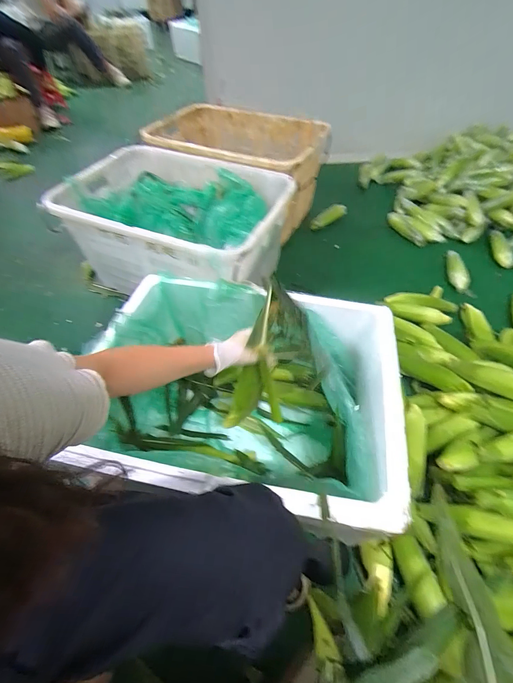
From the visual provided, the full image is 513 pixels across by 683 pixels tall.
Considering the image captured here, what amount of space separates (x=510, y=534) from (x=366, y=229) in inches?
49.00

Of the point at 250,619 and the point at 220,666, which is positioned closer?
the point at 250,619

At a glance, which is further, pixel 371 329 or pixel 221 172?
pixel 221 172

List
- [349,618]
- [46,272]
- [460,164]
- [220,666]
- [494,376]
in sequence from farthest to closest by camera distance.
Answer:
[460,164] → [46,272] → [494,376] → [220,666] → [349,618]

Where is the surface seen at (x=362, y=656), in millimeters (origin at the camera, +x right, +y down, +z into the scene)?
(98, 291, 278)

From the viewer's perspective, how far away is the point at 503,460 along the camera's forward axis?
2.113 feet

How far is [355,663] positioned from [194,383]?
0.672 meters

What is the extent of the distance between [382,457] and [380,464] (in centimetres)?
1.5

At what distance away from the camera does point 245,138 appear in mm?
1343

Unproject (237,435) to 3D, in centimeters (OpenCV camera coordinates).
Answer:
(-5.0, 24.7, 79.0)

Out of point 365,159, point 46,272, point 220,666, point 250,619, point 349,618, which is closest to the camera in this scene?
point 250,619

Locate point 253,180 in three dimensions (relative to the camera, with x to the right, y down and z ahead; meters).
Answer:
(-0.010, -0.540, 1.007)

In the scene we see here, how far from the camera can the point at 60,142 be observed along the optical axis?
188.0 cm

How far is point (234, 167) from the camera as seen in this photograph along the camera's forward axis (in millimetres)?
1006

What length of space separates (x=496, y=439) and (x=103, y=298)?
1.271 m

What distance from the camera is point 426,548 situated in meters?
0.643

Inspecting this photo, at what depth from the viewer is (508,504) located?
0.566 m

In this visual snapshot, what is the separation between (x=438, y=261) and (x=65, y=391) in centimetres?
145.7

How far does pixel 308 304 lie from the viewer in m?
0.697

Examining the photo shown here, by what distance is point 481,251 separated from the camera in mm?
1264

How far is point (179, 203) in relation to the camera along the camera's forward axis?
1.022 m

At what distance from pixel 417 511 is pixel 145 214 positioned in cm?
113.6

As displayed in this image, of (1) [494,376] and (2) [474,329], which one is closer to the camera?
(1) [494,376]
